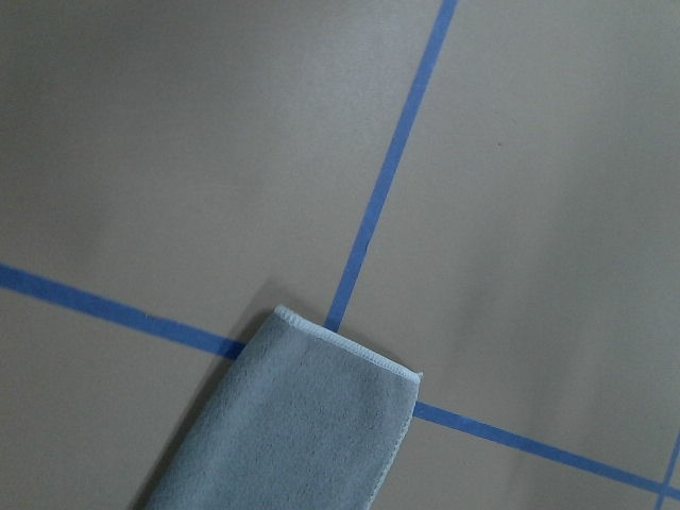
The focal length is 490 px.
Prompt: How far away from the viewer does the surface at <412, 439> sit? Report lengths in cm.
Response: Around 32cm

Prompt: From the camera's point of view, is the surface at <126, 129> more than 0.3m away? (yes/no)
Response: No

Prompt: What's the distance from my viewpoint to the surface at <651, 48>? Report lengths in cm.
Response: Around 40cm

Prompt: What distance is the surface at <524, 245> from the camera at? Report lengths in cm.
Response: Around 35cm

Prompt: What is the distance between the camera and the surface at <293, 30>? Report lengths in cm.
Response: Around 27cm

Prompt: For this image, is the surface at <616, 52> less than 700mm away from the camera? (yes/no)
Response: Yes

